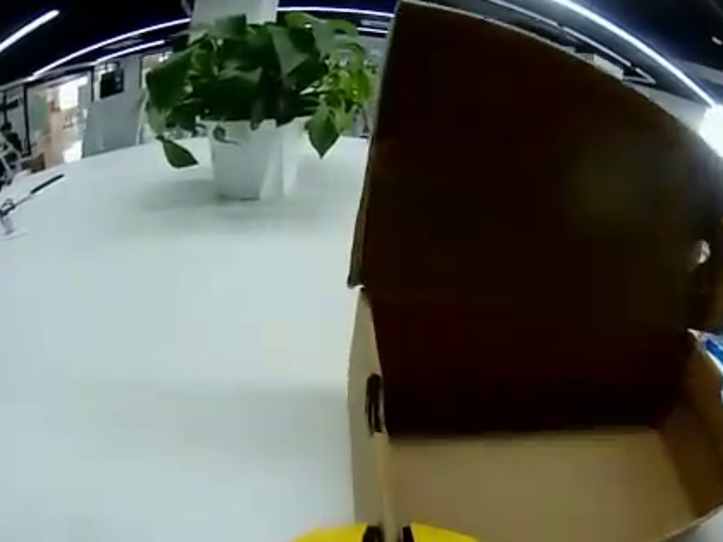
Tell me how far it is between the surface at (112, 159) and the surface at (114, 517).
101.5 cm
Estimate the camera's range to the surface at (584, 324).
20.7 cm
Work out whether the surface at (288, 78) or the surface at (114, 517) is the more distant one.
the surface at (288, 78)
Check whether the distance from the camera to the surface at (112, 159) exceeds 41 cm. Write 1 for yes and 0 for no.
1
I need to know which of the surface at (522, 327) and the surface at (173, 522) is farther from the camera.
the surface at (522, 327)
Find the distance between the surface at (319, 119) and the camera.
42.3 cm
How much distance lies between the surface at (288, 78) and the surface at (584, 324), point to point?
42.2 cm
